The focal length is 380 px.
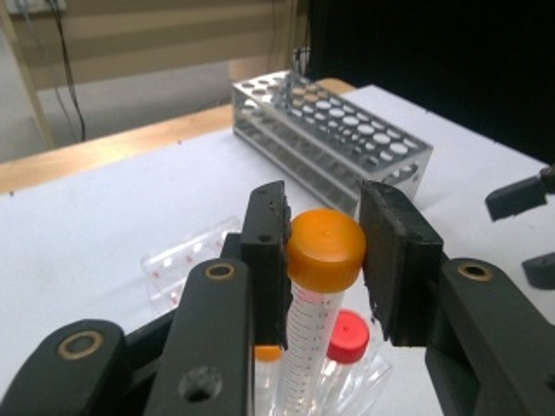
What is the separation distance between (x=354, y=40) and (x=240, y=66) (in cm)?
112.3

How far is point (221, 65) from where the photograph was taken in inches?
106.85

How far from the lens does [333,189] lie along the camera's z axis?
15.96 inches

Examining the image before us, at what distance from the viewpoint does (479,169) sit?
502mm

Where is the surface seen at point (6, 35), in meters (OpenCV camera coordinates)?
(-0.913, -0.581, 1.273)

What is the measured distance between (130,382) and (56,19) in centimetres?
158.8

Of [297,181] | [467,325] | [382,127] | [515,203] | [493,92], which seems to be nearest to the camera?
[467,325]

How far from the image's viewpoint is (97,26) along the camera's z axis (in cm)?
139.3

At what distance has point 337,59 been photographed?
5.049ft

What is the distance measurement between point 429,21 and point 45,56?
132.0cm

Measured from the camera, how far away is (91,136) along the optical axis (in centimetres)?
184.7

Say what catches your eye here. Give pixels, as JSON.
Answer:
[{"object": "clear graduated tube", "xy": [304, 347]}]

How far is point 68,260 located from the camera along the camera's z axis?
34.1 cm

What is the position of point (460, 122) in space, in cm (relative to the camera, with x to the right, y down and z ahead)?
(59.2, -27.8, 120.4)

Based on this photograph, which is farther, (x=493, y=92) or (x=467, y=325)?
(x=493, y=92)

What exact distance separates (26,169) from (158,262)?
0.333m

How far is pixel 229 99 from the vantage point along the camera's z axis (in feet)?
7.537

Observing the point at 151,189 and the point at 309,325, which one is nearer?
the point at 309,325
